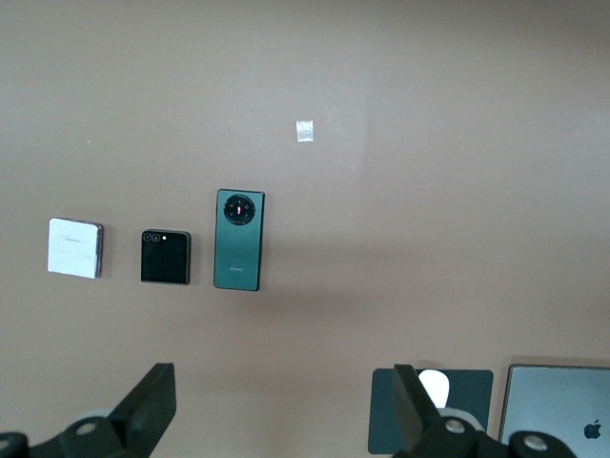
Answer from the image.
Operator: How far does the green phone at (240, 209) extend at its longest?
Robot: 156mm.
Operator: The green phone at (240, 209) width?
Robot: 71mm.
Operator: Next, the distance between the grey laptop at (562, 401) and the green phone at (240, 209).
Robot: 636mm.
